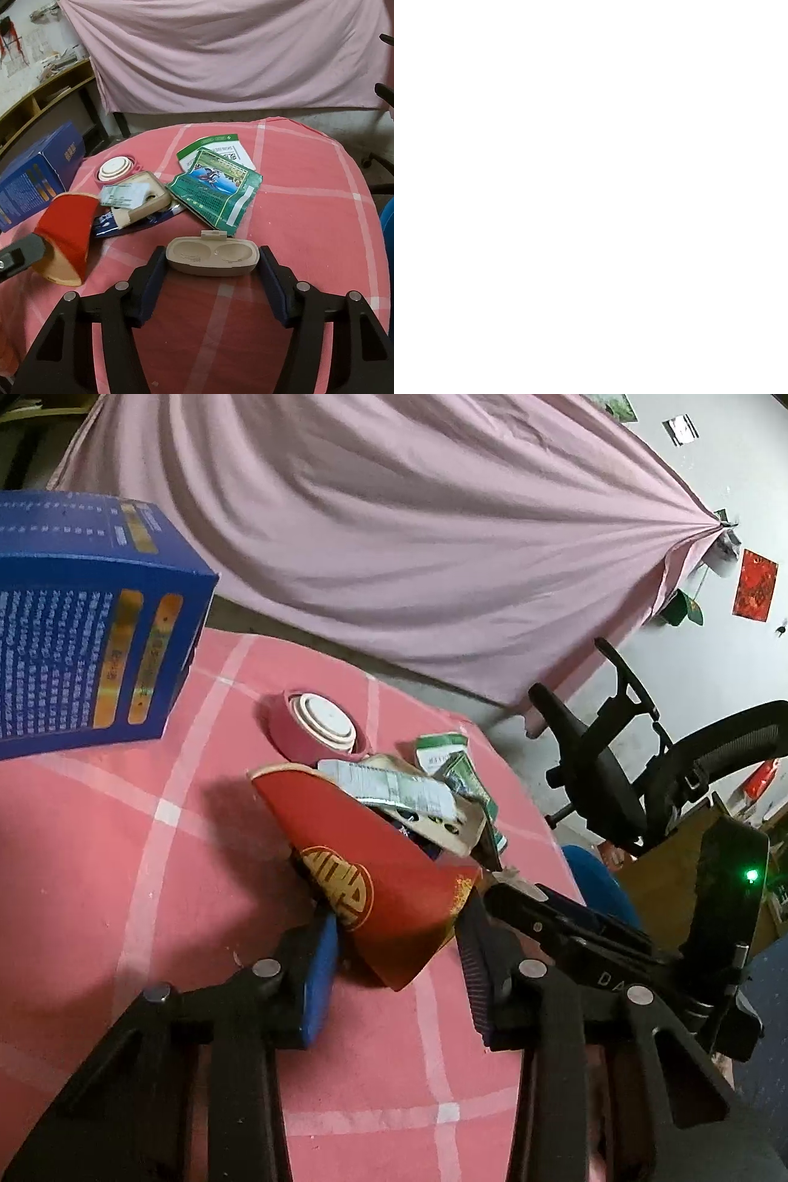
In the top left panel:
Which sits further from the lens, the green foil packet at pixel 221,193 or the white-and-green packet at pixel 212,146?
=> The white-and-green packet.
Looking at this photo, what's the depth of the beige plastic case at pixel 211,255?
=> 107 mm.
I'd like the distance from the camera to the pink checked table at pixel 303,217.
=> 131 mm.
